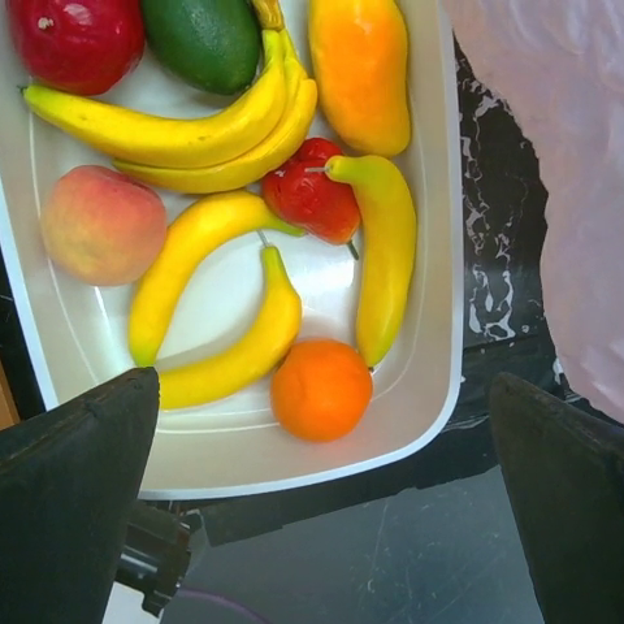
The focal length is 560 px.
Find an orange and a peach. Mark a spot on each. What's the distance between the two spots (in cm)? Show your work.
Orange: pixel (320, 389), depth ~ 39.2 cm
Peach: pixel (102, 224), depth ~ 32.7 cm
Gap across the image ~ 16.4 cm
Depth gap = 39.2 - 32.7 = 6.5 cm
Straight-line distance = sqrt(gap across the image**2 + depth gap**2) = sqrt(16.4**2 + 6.5**2) = 17.6 cm
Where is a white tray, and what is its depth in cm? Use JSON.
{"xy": [87, 345], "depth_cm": 40.3}
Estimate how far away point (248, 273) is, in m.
0.43
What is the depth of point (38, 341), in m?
0.34
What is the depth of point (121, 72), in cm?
32.5
